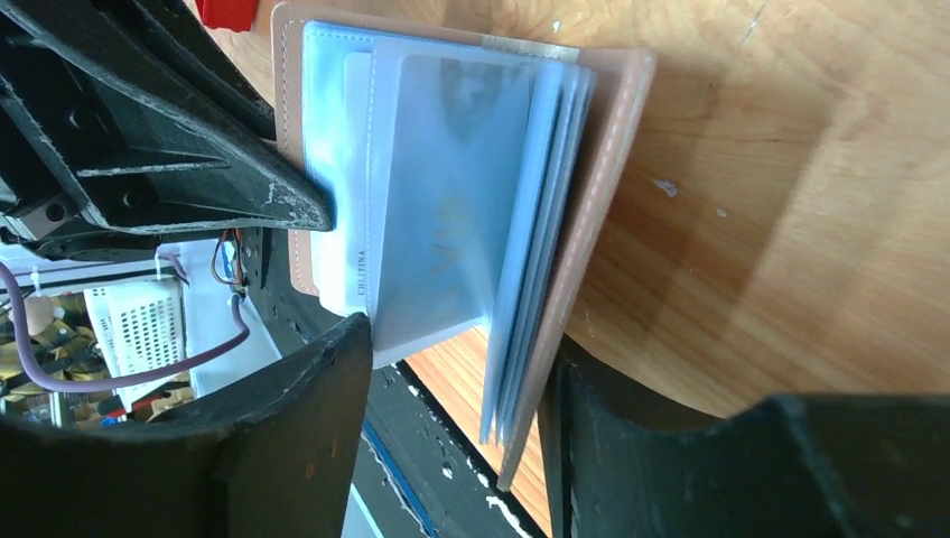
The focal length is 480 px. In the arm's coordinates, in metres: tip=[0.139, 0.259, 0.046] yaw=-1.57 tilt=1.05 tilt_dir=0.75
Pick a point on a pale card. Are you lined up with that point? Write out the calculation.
Pale card: at (354, 168)
Going straight down, the gripper lands at: (451, 324)
Offset right in the picture ≈ -0.020 m
Offset up in the picture ≈ 0.048 m
Picture right, in the arm's axes = (cos(yaw), sin(yaw)) = (cos(-1.57), sin(-1.57)) = (0.001, -1.000)
Picture up, in the arm's axes = (-sin(yaw), cos(yaw)) = (1.000, 0.001)
Move = offset right × picture right + offset up × picture up = -0.020 × (0.001, -1.000) + 0.048 × (1.000, 0.001) = (0.048, 0.020) m
Goal = tip + move = (0.139, 0.259) + (0.048, 0.020) = (0.187, 0.279) m
Length of the move = √(0.048² + 0.020²) = 0.052 m
Lined up (within 0.02 m)? 0.052 ≥ 0.02, so no
